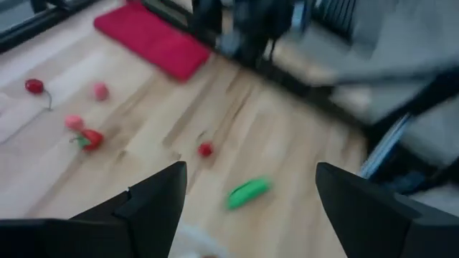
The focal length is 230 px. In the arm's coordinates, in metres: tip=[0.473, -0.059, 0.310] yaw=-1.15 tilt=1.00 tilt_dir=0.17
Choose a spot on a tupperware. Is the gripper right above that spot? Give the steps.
Tupperware: at (192, 244)
Spot straight below the gripper: (164, 254)
Error right in the image ≈ 0.034 m
Error up in the image ≈ 0.012 m
Image right, in the arm's axes = (cos(yaw), sin(yaw)) = (cos(-1.15), sin(-1.15)) = (0.408, -0.913)
Image up, in the arm's axes = (-sin(yaw), cos(yaw)) = (0.913, 0.408)
Move = error right · image right + error up · image up = 0.034 · (0.408, -0.913) + 0.012 · (0.913, 0.408) = (0.025, -0.026) m
New position = tip + move = (0.473, -0.059) + (0.025, -0.026) = (0.498, -0.085) m
Distance to move = √(0.025² + (-0.026)²) = 0.036 m
Lined up (within 0.02 m)? 0.036 ≥ 0.02, so no
